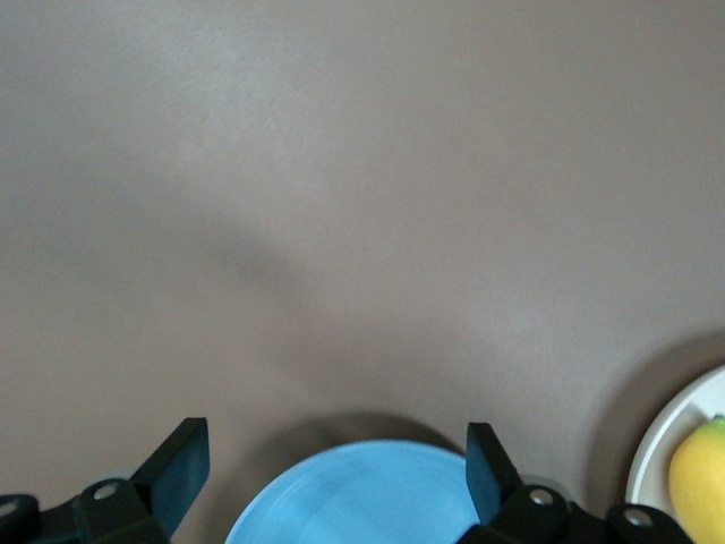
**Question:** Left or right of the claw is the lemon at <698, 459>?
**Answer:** Right.

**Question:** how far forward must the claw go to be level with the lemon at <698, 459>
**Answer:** About 8.6 cm.

